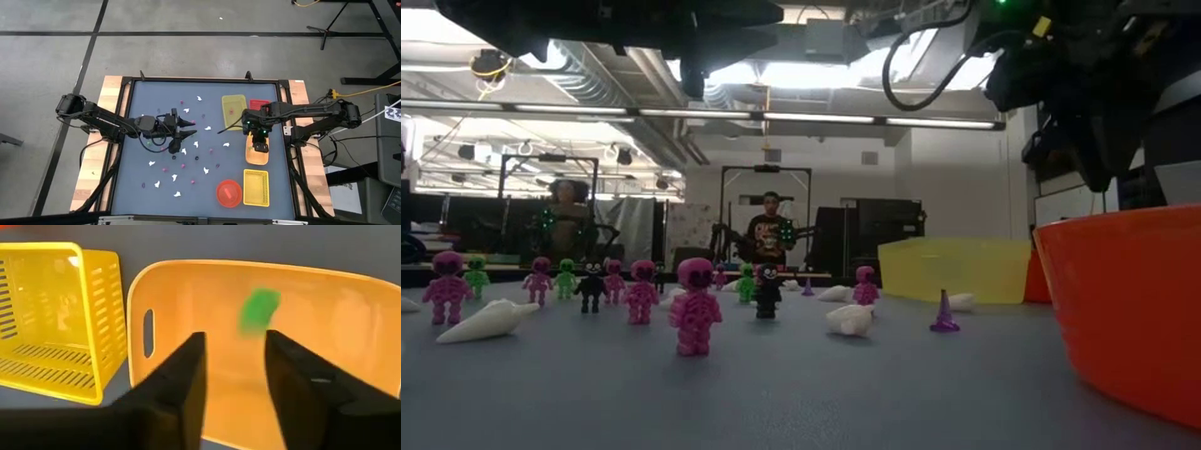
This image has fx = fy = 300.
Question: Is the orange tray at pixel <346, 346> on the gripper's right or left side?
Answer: right

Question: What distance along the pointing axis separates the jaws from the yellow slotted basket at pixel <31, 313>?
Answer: 16.7 cm

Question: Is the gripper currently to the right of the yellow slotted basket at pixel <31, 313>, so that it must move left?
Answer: yes

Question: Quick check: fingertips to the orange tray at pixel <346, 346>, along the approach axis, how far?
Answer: 7.5 cm

